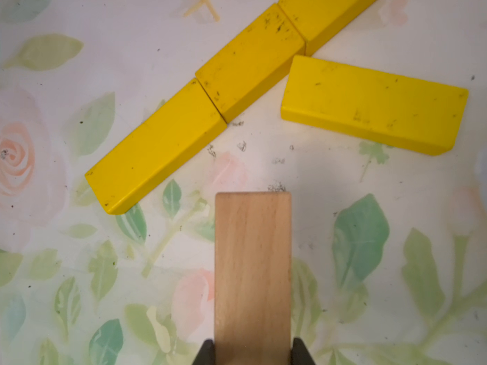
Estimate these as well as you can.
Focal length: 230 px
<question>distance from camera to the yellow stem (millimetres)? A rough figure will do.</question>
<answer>About 134mm.</answer>
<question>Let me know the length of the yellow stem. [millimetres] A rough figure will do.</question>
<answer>About 60mm.</answer>
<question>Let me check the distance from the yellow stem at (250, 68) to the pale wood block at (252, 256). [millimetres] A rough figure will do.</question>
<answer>About 103mm.</answer>
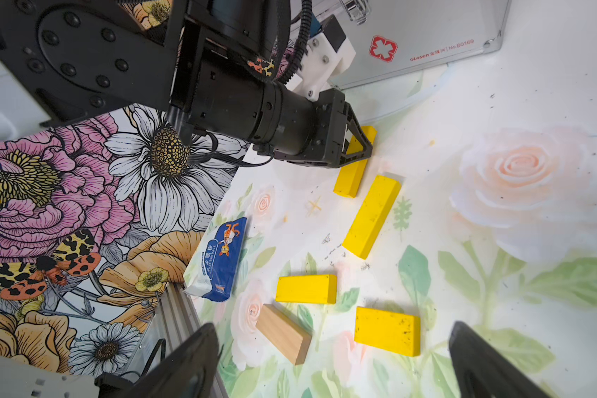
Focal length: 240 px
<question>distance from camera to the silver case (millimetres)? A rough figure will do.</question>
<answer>About 268mm.</answer>
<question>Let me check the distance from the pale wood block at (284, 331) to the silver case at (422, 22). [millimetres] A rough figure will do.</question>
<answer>About 377mm.</answer>
